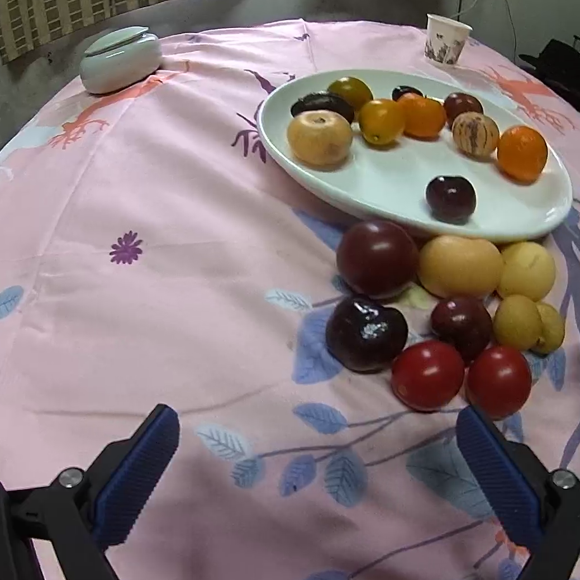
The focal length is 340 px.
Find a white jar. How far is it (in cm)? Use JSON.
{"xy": [122, 58], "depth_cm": 34.2}
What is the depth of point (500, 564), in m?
0.096
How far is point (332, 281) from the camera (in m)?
0.184
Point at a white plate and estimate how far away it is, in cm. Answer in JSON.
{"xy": [376, 181], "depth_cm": 22.6}
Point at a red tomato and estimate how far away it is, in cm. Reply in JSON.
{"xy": [429, 371], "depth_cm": 13.3}
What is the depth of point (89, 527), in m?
0.052
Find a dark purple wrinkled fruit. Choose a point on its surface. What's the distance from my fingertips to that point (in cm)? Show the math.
Where the fingertips would meet: pixel (315, 397), depth ≈ 13.1 cm
Dark purple wrinkled fruit: pixel (367, 333), depth ≈ 14.4 cm
Ahead = object depth - fingertip depth = 14.4 - 13.1 = 1.3 cm
Right of the fingertips ≈ 2.2 cm
Down from the fingertips ≈ -2.4 cm
Straight-line distance = √(ahead² + right² + down²) = √(1.3² + 2.2² + (-2.4)²) = 3.5 cm
